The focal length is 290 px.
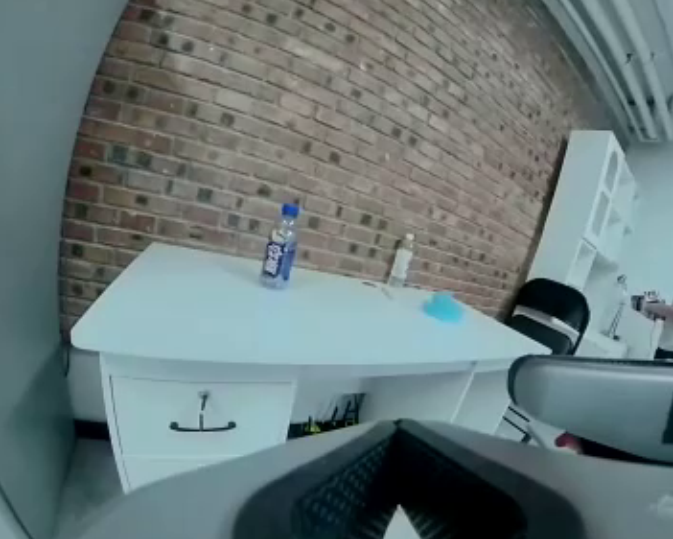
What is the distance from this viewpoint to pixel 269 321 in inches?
21.59

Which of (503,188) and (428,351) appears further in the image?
(503,188)

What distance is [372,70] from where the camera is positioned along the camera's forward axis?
0.928 m

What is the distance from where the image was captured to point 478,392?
3.057 ft

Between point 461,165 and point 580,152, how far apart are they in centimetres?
92.2

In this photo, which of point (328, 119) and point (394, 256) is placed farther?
point (394, 256)

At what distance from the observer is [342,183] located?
3.325ft

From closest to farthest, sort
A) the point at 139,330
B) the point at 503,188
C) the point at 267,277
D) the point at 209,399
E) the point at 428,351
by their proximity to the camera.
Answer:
the point at 139,330 → the point at 209,399 → the point at 428,351 → the point at 267,277 → the point at 503,188

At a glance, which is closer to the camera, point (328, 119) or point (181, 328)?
point (181, 328)

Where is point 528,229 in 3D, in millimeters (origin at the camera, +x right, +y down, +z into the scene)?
(1144, -261, 1503)

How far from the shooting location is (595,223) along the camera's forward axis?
1.325 metres

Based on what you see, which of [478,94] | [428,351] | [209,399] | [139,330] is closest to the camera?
[139,330]

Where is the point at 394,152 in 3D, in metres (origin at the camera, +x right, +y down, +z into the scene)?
(0.208, -0.450, 1.053)

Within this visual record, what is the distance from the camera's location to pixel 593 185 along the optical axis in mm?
1216

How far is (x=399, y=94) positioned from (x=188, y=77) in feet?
2.345

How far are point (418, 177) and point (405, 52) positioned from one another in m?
0.493

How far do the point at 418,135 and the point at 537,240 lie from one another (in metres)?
1.143

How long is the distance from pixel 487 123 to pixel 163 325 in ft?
4.775

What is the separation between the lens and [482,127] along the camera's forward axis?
3.845 ft

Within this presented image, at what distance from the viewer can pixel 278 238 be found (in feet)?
2.277

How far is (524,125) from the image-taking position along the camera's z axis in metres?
1.272

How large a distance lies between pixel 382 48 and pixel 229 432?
4.041 feet

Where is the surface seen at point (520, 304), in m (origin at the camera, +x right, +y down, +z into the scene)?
(1.093, 0.202, 1.500)
